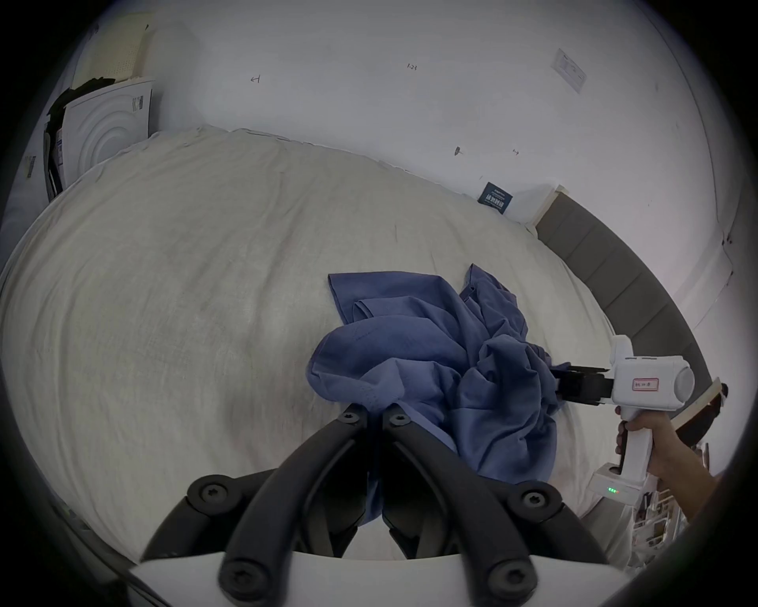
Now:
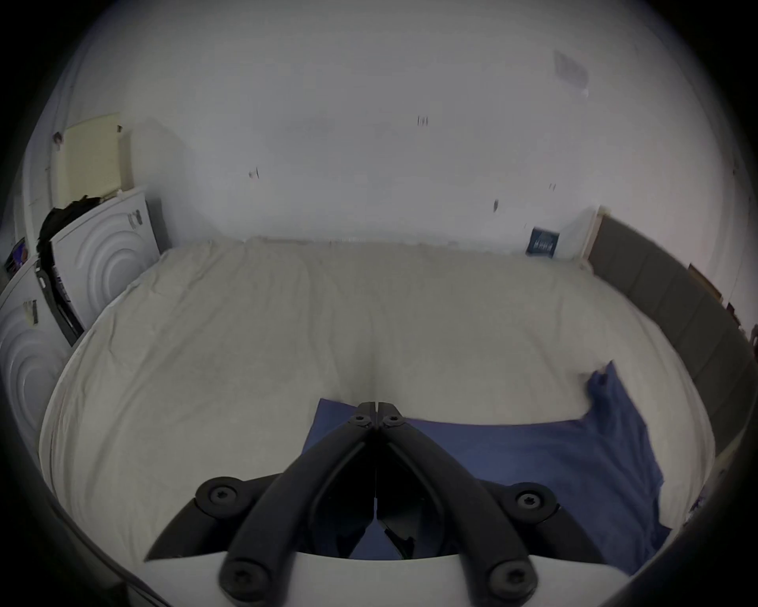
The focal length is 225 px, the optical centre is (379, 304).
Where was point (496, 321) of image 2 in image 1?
[421, 204]
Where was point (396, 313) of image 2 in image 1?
[340, 176]
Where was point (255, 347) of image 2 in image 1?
[224, 169]
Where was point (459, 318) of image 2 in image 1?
[390, 192]
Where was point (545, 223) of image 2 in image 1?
[500, 182]
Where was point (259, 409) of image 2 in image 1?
[214, 191]
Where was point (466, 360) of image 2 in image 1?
[385, 206]
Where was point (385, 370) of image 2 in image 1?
[317, 190]
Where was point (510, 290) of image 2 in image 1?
[445, 202]
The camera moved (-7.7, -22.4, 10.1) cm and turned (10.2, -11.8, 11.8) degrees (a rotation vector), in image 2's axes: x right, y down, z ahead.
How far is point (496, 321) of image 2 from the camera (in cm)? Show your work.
In image 1: (421, 204)
Lens distortion: too large to triangulate
Estimated depth ~ 44.2 cm
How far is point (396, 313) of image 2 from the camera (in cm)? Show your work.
In image 1: (340, 176)
Lens distortion: too large to triangulate
Estimated depth ~ 44.7 cm
